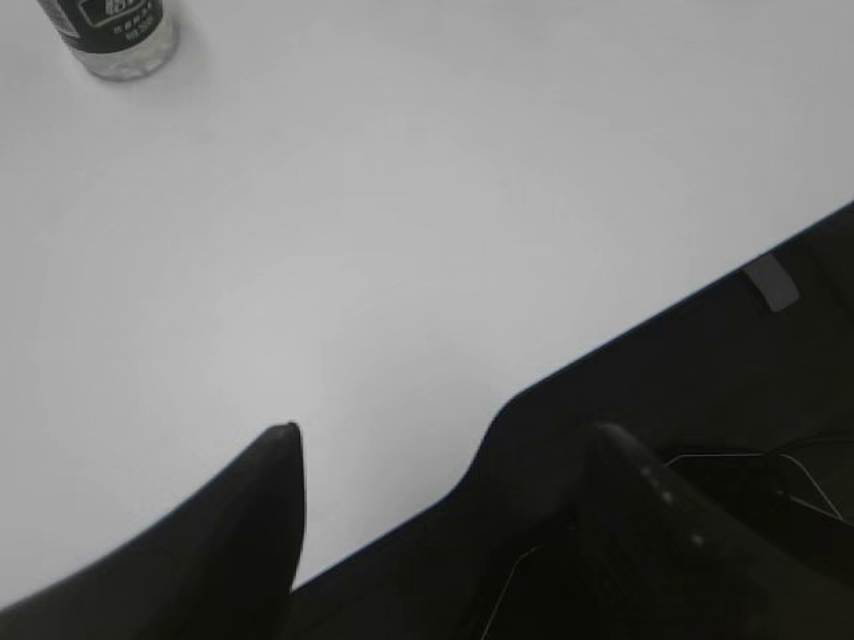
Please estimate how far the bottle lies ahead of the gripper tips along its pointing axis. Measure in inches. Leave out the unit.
11.1
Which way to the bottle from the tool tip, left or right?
left
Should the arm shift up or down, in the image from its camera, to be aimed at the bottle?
up
